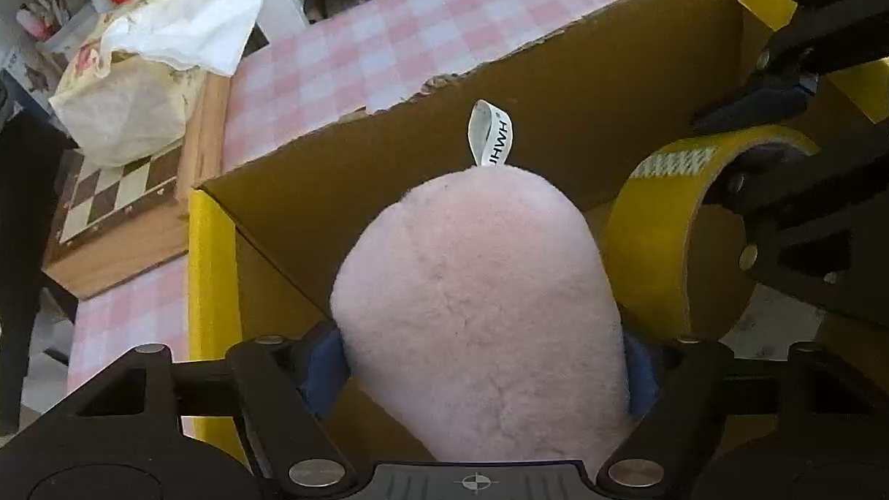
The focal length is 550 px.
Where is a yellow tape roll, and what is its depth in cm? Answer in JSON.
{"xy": [669, 249], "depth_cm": 14.5}
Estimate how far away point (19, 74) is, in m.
0.495
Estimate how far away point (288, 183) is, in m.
0.197
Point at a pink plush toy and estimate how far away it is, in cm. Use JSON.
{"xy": [475, 311], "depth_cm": 11.0}
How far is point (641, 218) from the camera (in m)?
0.161
